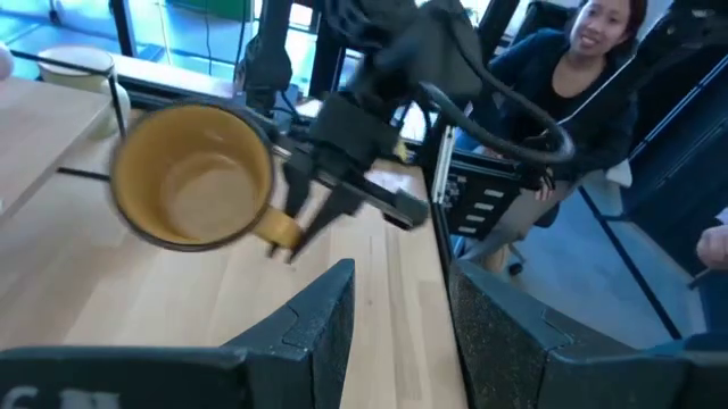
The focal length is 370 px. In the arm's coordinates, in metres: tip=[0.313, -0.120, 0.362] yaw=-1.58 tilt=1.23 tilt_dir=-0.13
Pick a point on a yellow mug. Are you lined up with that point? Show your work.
Yellow mug: pixel (193, 176)
Spot straight below the gripper: below the image
Error right in the image ≈ -0.120 m
Error up in the image ≈ 0.176 m
Image right, in the arm's axes = (cos(yaw), sin(yaw)) = (cos(-1.58), sin(-1.58)) = (-0.009, -1.000)
Image up, in the arm's axes = (-sin(yaw), cos(yaw)) = (1.000, -0.009)
Move = error right * image right + error up * image up = -0.120 * (-0.009, -1.000) + 0.176 * (1.000, -0.009) = (0.177, 0.118) m
Target = tip + move = (0.313, -0.120) + (0.177, 0.118) = (0.490, -0.002) m
Length of the move = sqrt(0.177^2 + 0.118^2) = 0.213 m
Lined up (within 0.02 m)? 0.213 >= 0.02, so no
